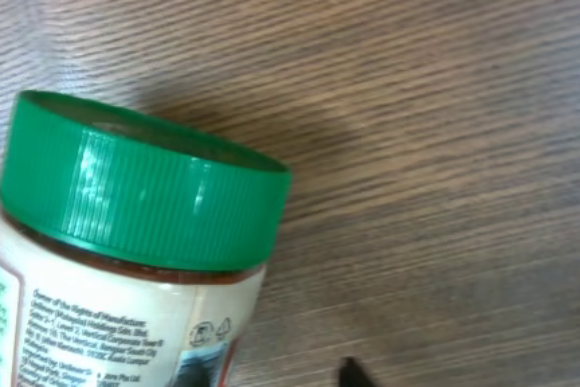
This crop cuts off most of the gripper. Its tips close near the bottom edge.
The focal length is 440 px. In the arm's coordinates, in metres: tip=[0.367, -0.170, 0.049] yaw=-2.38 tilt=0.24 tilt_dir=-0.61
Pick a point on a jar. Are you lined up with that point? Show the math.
Jar: pixel (116, 308)
Going straight down, the gripper lands at: (282, 287)
Error right in the image ≈ -0.030 m
Error up in the image ≈ 0.021 m, ignoring height (the point only appears below the landing spot because of the viewpoint)
Image right, in the arm's axes = (cos(yaw), sin(yaw)) = (cos(-2.38), sin(-2.38)) = (-0.724, -0.690)
Image up, in the arm's axes = (-sin(yaw), cos(yaw)) = (0.690, -0.724)
Move = error right × image right + error up × image up = -0.030 × (-0.724, -0.690) + 0.021 × (0.690, -0.724) = (0.036, 0.005) m
Target = tip + move = (0.367, -0.170) + (0.036, 0.005) = (0.403, -0.165) m
Distance to move = √(0.036² + 0.005²) = 0.036 m
Lined up (within 0.02 m)? 0.036 ≥ 0.02, so no
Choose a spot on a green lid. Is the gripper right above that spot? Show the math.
Green lid: pixel (144, 187)
Going straight down, the gripper lands at: (282, 287)
Error right in the image ≈ -0.024 m
Error up in the image ≈ 0.043 m
Image right, in the arm's axes = (cos(yaw), sin(yaw)) = (cos(-2.38), sin(-2.38)) = (-0.724, -0.690)
Image up, in the arm's axes = (-sin(yaw), cos(yaw)) = (0.690, -0.724)
Move = error right × image right + error up × image up = -0.024 × (-0.724, -0.690) + 0.043 × (0.690, -0.724) = (0.047, -0.015) m
Target = tip + move = (0.367, -0.170) + (0.047, -0.015) = (0.414, -0.185) m
Distance to move = √(0.047² + (-0.015)²) = 0.049 m
Lined up (within 0.02 m)? 0.049 ≥ 0.02, so no
